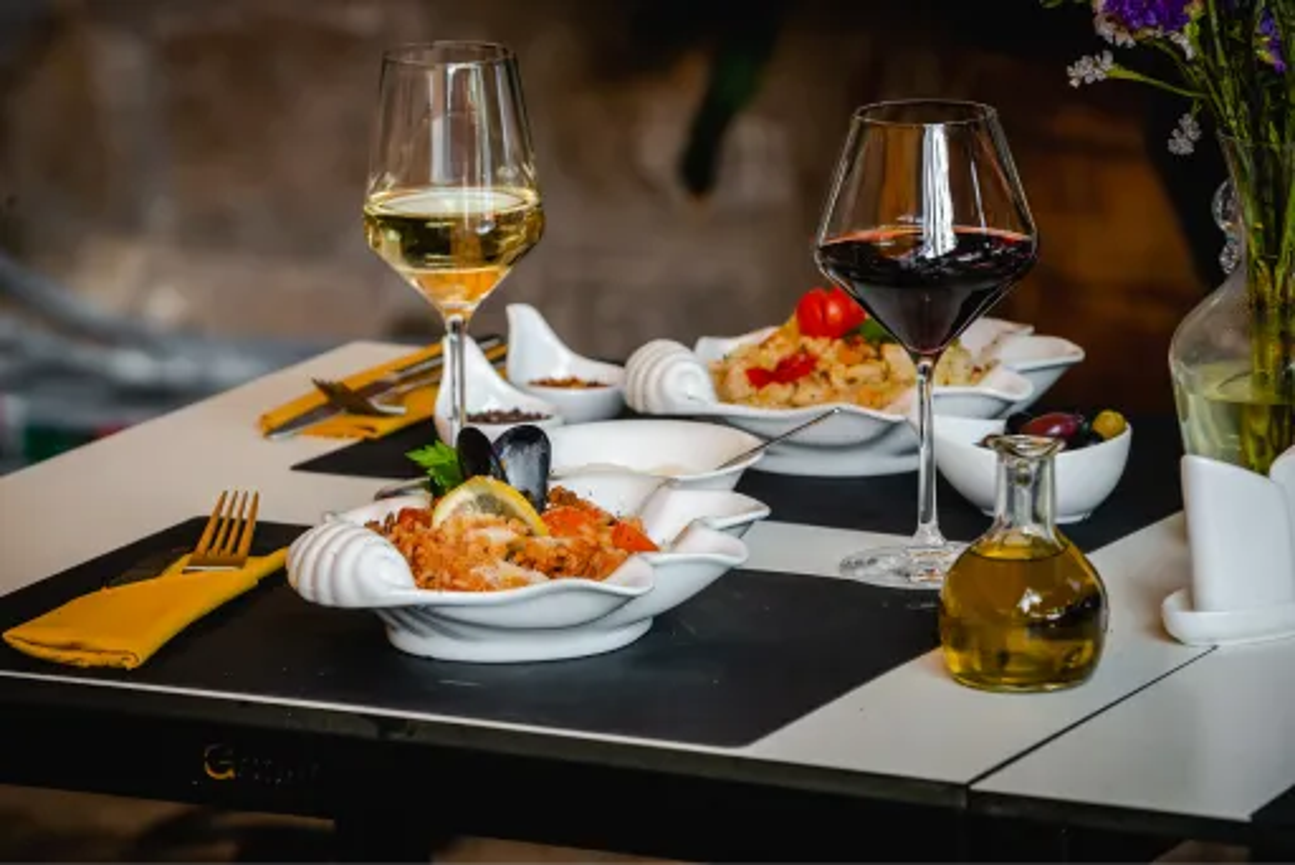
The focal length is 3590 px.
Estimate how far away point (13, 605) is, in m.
1.767
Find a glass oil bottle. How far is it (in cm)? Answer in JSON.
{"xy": [1023, 588], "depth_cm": 158.1}
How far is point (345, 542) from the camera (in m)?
1.616
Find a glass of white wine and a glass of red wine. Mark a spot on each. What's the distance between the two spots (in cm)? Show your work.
Glass of white wine: pixel (451, 180), depth ≈ 185.6 cm
Glass of red wine: pixel (921, 261), depth ≈ 174.9 cm
Offset across the image ≈ 24.0 cm
Depth offset = 185.6 - 174.9 = 10.7 cm
Total distance = √(offset across the image² + depth offset²) = √(24.0² + 10.7²) = 26.3 cm
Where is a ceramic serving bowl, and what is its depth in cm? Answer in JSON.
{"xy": [527, 608], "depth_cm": 161.4}
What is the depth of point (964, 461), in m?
1.882
